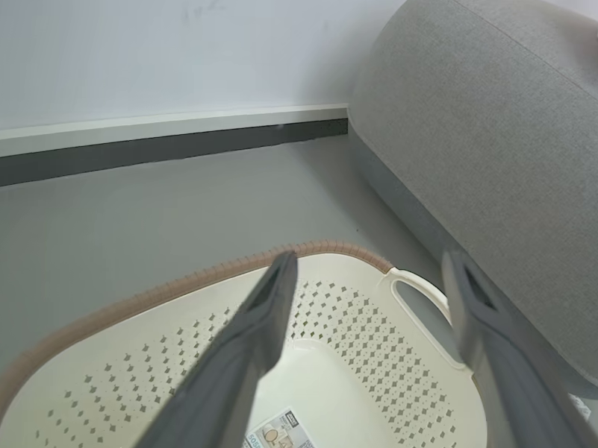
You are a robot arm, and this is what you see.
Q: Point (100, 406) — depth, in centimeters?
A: Somewhere near 27.7 centimeters.
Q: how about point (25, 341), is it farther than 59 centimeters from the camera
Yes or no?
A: no
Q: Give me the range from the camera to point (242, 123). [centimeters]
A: It's about 58.5 centimeters away.
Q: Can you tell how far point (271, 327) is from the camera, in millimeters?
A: That's 91 millimeters.
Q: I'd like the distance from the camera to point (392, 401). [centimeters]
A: Estimated at 35.2 centimeters.
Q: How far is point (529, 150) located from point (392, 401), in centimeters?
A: ~30.6 centimeters
